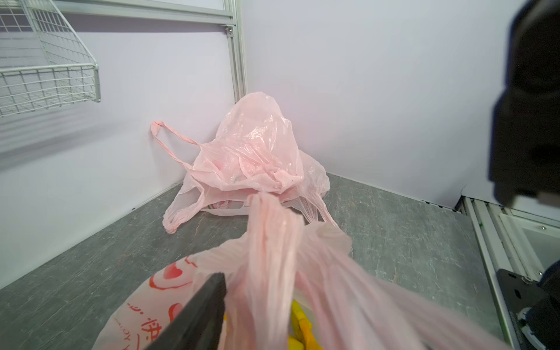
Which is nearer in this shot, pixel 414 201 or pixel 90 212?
pixel 90 212

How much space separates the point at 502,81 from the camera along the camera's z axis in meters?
0.411

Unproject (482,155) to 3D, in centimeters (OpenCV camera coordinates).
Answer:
(48.7, -3.9, 47.7)

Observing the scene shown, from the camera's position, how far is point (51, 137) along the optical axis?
1.183 ft

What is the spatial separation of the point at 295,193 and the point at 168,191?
0.352 m

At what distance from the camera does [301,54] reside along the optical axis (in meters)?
0.584

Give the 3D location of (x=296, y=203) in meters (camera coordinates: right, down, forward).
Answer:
(0.034, 0.069, 0.471)

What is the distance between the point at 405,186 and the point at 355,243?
29.9 cm

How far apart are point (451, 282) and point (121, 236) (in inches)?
25.12

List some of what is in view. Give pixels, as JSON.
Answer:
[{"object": "banana", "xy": [298, 321]}]

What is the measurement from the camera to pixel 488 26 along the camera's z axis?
390 mm

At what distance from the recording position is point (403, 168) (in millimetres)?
567

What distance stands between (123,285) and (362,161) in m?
0.630

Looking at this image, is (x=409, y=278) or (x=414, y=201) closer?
(x=409, y=278)

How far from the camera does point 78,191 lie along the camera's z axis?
1.331 ft

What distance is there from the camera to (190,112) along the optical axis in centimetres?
58.8

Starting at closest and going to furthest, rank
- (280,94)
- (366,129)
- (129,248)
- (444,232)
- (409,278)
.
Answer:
(409,278), (129,248), (444,232), (366,129), (280,94)

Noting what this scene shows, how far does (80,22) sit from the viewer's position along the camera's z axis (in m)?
0.355
